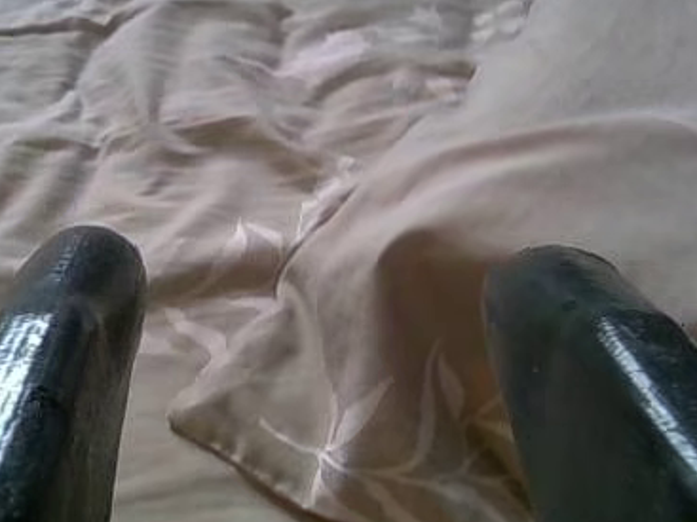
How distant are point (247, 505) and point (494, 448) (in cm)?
11.3

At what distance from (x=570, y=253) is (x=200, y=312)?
1.090 ft

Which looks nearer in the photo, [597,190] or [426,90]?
[597,190]

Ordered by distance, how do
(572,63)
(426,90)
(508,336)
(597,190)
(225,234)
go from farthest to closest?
(426,90) → (225,234) → (572,63) → (597,190) → (508,336)

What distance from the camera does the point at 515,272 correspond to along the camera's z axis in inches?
4.04

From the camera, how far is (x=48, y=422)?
6.1 centimetres

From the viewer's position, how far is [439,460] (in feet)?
1.096

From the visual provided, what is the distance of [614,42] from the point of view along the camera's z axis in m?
0.404

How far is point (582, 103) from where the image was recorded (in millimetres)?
367

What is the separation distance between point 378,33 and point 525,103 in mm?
235

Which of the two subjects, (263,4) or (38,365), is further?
(263,4)

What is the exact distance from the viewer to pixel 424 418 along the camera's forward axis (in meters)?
0.335

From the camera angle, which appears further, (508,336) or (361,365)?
(361,365)

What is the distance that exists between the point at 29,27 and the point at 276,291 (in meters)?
0.323

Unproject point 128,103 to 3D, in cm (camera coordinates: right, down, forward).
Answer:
(-15.3, -11.0, 51.9)

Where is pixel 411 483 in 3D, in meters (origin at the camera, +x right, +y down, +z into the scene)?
(0.025, 0.092, 0.327)

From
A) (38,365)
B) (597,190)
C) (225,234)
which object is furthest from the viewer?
(225,234)

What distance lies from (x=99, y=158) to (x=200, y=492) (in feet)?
0.780

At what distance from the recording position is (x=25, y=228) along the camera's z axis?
0.446 m

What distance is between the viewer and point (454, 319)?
1.081 ft

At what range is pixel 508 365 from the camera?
0.104m

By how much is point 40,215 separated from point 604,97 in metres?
0.322

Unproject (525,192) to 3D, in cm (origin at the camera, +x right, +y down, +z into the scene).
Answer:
(7.2, -2.8, 32.6)
